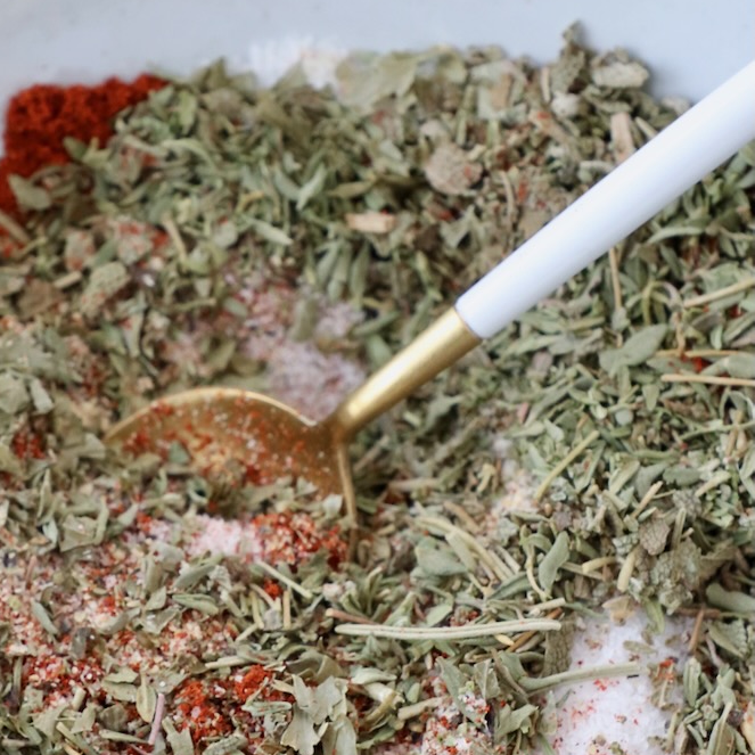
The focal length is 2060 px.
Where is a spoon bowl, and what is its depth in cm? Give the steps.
Location: (240, 440)
Edge pixels: (119, 421), (346, 462)
Span in the image = sqrt((346 - 119)^2 + (462 - 421)^2) = 231 px
True span: about 2.9 cm
Distance from the camera = focal length * true span / span in the image = 2060 * 2.9 / 231 = 25.9 cm
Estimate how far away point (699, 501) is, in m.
0.236
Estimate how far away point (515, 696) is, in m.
0.232
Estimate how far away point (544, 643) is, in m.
0.234
